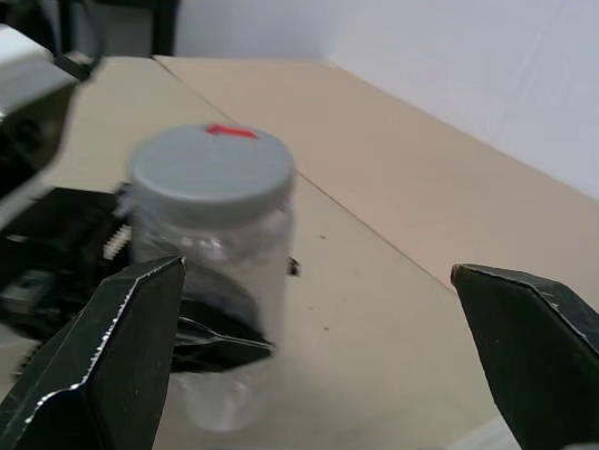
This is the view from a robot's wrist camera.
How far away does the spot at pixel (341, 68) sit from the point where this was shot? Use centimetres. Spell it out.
Eighty-six centimetres
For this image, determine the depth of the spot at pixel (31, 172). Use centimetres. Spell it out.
Fourteen centimetres
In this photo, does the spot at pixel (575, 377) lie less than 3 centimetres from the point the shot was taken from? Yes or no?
No
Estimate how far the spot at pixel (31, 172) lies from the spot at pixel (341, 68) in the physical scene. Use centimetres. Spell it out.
Eighty centimetres
